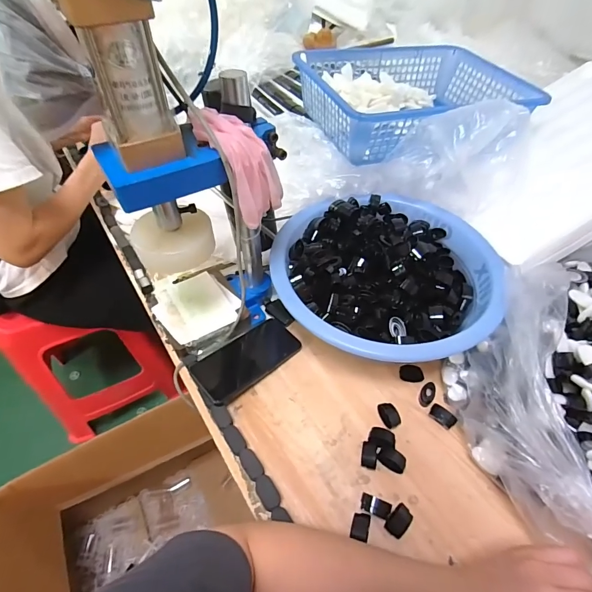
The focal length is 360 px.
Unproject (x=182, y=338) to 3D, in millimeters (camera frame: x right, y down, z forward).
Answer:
(-168, 63, 529)

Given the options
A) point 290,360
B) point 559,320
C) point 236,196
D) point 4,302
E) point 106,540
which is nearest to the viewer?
point 236,196

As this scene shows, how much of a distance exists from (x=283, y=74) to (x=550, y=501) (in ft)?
3.525

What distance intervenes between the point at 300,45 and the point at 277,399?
1096 millimetres

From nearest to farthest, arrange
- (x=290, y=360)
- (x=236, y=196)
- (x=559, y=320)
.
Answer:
(x=236, y=196), (x=559, y=320), (x=290, y=360)

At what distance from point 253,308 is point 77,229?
509mm

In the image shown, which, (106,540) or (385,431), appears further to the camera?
(106,540)

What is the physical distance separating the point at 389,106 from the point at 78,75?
0.595 meters

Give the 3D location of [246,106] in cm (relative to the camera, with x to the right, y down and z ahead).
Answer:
(-5.6, -21.2, 39.9)

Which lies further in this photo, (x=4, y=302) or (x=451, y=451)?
(x=4, y=302)

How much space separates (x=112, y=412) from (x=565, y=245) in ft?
4.088

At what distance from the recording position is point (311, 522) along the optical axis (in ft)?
1.352

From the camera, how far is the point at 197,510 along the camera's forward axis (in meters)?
1.023

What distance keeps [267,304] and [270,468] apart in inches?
10.13

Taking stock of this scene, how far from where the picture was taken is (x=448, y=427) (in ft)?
1.579

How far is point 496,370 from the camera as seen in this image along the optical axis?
41.8 cm

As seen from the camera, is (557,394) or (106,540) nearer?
(557,394)

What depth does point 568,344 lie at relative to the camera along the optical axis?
1.530ft

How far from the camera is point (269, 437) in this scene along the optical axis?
475mm

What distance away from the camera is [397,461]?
447 millimetres

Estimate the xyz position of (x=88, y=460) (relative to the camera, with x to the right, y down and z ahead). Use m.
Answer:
(-0.473, 0.376, 0.815)

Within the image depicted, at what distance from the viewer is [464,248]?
0.589 metres

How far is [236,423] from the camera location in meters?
0.487
